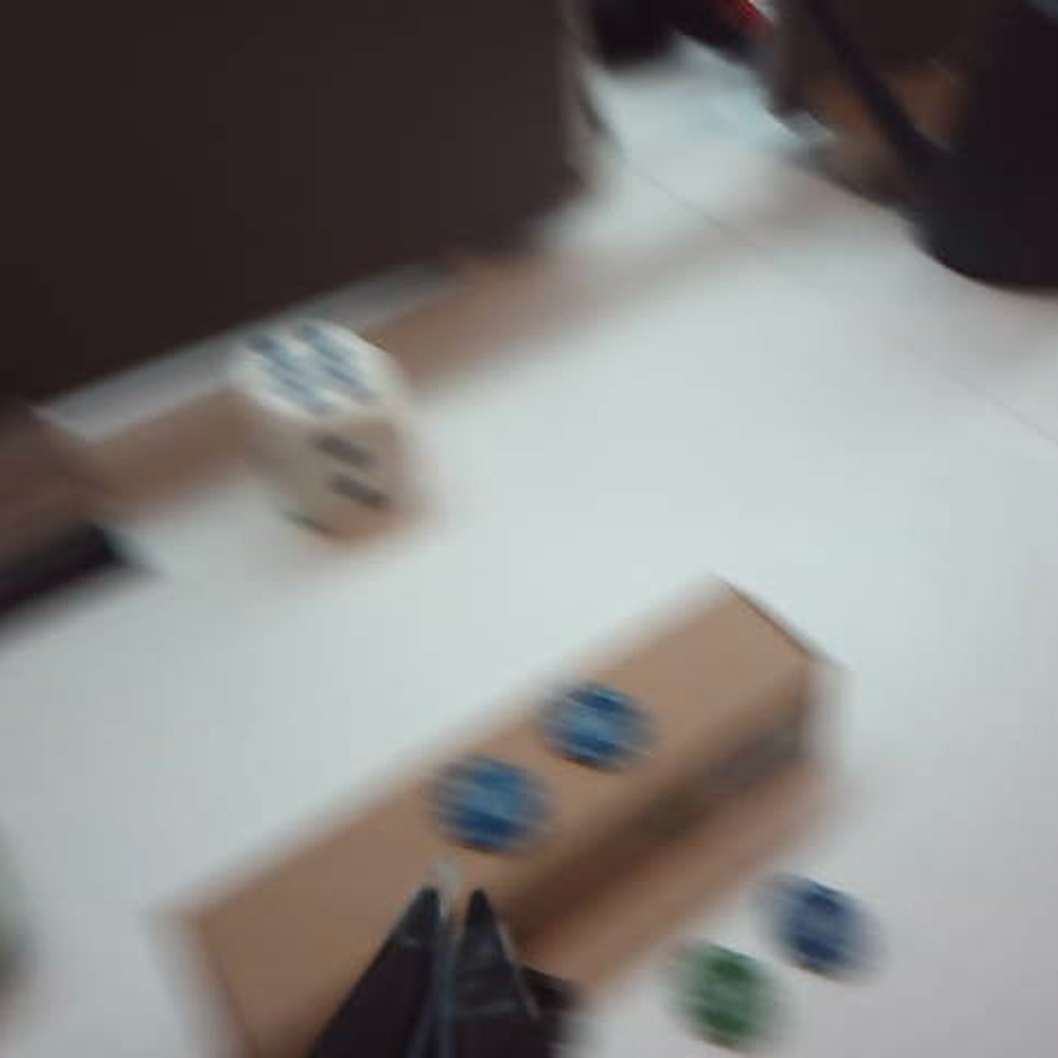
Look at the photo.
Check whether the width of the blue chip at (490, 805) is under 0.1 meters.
Yes.
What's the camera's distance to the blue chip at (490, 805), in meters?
0.403 meters.
